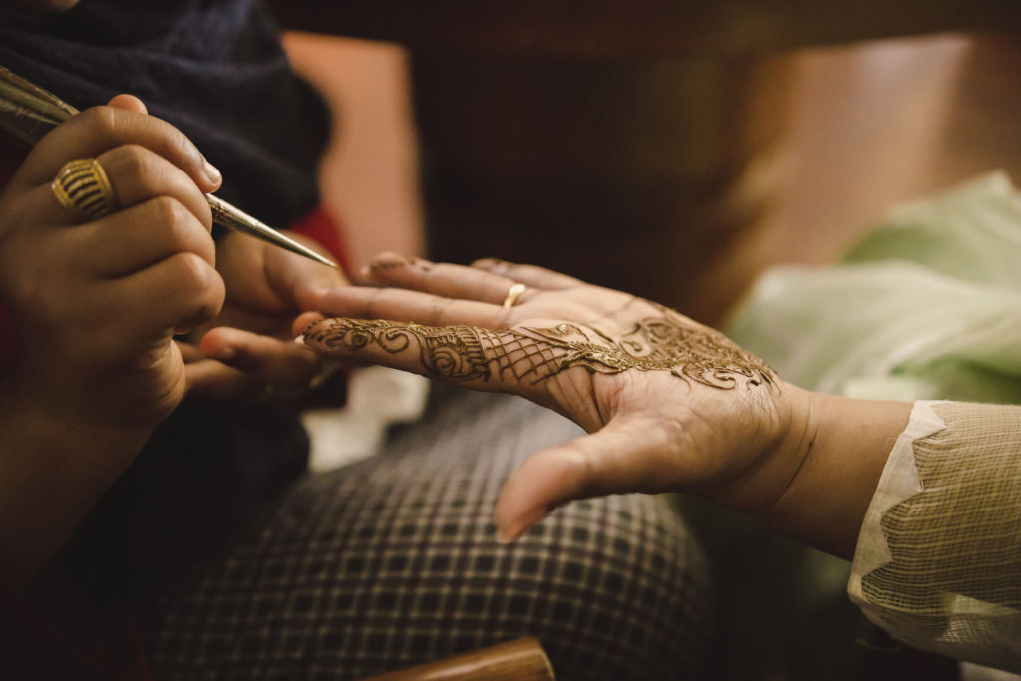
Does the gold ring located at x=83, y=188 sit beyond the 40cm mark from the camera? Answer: No
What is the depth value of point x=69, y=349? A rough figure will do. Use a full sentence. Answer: The depth of point x=69, y=349 is 26cm.
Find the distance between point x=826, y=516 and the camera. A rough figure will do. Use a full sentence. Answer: Point x=826, y=516 appears at a camera distance of 29cm.
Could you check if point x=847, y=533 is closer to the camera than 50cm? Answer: Yes
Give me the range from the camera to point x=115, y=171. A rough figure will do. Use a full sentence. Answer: Point x=115, y=171 sits 25cm from the camera.
